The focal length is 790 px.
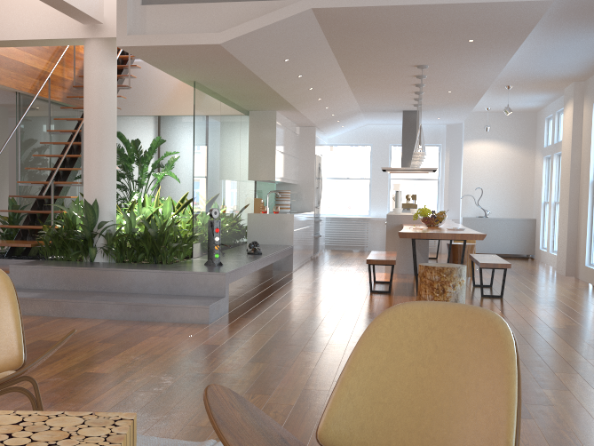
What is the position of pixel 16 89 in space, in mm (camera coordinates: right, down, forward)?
(-3317, -1583, 9166)

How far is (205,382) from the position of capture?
4357mm

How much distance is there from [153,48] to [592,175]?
21.6 ft

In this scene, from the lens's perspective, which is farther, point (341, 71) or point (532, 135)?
point (532, 135)

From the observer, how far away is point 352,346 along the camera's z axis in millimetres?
5599

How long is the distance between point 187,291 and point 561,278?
6145mm

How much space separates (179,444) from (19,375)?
768mm

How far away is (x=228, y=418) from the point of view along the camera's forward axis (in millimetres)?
2003

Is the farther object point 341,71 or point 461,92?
point 461,92

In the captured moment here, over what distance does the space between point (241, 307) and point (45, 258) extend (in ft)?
7.68

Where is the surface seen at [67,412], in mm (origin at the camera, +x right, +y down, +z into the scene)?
(-548, 452, 1830)

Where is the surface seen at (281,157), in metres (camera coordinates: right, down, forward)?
(-0.24, -0.96, 11.71)

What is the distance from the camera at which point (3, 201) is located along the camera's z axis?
38.7 feet

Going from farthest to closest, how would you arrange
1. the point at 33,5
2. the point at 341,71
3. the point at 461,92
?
the point at 461,92, the point at 341,71, the point at 33,5

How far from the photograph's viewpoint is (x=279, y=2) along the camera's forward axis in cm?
644

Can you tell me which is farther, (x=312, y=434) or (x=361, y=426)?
(x=312, y=434)

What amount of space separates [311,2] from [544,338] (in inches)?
124

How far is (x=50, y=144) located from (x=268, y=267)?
3.36 meters

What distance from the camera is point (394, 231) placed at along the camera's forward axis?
11260 millimetres

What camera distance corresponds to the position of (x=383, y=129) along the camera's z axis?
52.8 feet

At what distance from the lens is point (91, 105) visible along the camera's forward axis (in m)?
7.72

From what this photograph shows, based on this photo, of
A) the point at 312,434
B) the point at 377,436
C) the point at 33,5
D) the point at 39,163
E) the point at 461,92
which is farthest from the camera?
the point at 461,92

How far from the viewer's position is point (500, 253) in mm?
14899
